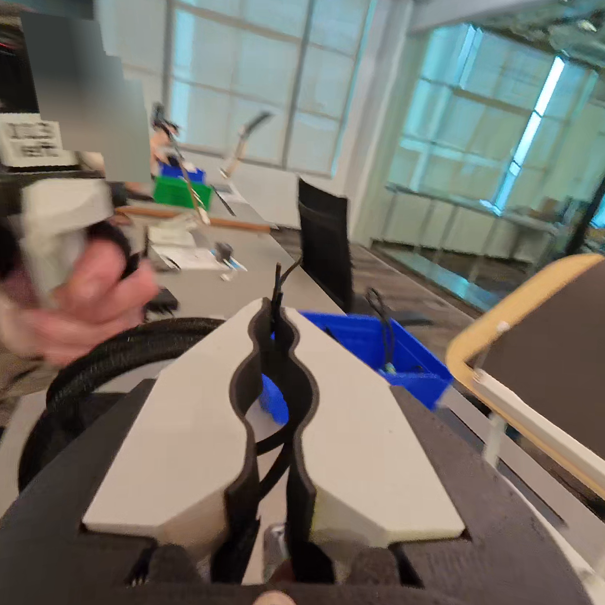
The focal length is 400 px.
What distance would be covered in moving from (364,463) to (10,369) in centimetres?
32.7

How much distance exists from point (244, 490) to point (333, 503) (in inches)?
0.63

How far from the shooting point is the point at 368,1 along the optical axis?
199.99 inches

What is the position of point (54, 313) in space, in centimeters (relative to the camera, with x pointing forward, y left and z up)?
(20.6, 13.6, -0.7)

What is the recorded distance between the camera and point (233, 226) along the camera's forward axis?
2009 millimetres

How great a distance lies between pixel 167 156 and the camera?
87.28 inches

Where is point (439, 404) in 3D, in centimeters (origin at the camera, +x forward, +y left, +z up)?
(74.6, -25.1, -19.5)

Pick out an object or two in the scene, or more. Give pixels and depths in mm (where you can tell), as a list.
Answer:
- thick braided cable [117, 359]
- grey table [260, 277]: 1388 mm
- metal plug [273, 543]: 384 mm
- blue bin [408, 359]: 742 mm

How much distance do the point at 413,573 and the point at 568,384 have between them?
0.453m

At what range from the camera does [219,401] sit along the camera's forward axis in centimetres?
8.6

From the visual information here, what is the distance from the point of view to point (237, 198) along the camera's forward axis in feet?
8.623

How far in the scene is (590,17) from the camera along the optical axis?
456.0 cm

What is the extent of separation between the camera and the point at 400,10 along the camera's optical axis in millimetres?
4975

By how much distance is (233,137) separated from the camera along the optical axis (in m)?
5.145
